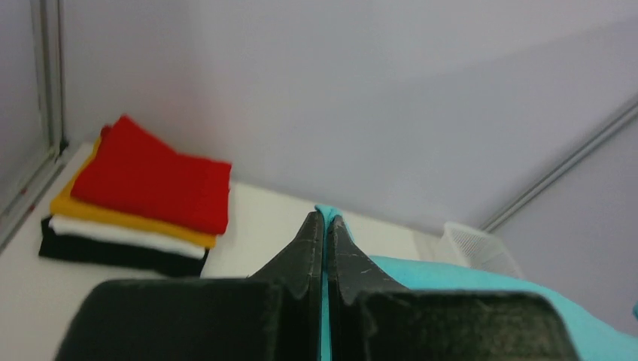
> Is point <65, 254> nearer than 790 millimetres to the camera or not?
Yes.
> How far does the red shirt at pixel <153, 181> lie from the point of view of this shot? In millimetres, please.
585 millimetres.
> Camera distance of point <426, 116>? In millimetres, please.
762 millimetres.
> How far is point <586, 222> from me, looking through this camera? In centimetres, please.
83.8 centimetres.
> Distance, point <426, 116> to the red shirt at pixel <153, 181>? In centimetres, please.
59.7 centimetres.
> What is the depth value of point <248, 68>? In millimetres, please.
639 millimetres.
